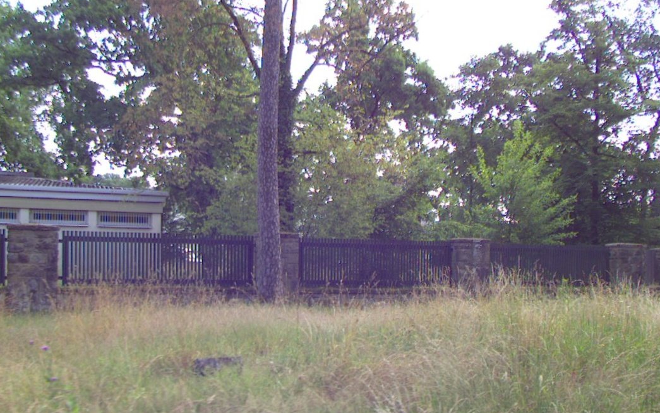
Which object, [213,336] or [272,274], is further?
[272,274]

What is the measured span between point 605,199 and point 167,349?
29613 mm

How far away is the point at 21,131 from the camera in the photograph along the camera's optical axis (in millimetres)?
43052

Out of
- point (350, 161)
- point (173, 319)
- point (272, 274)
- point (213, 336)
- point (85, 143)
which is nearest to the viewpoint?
point (213, 336)

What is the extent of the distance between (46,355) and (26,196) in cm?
1677

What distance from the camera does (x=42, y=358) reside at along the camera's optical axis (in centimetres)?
727

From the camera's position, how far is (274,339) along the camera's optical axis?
7653mm

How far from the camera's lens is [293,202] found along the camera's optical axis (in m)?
20.9

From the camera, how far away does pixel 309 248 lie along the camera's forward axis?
17.2 metres

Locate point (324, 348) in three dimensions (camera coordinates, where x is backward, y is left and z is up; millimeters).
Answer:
(-6446, 62, -1418)

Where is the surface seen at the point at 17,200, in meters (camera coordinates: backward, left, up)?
(-22.01, 11.34, 0.23)

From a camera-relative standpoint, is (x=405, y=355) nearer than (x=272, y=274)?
Yes

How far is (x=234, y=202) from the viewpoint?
20435 millimetres

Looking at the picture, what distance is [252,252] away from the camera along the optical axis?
58.6ft

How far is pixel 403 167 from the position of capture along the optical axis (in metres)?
22.1

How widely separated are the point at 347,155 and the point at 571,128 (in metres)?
17.2

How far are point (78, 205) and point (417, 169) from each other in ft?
40.8

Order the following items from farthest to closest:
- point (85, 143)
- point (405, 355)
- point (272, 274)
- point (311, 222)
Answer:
1. point (85, 143)
2. point (311, 222)
3. point (272, 274)
4. point (405, 355)

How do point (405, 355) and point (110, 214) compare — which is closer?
point (405, 355)

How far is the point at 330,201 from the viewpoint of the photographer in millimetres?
18889

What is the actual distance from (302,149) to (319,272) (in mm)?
3870

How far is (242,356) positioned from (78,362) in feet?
5.58

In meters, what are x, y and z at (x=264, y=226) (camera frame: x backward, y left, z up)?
(-15.61, 1.65, -0.48)
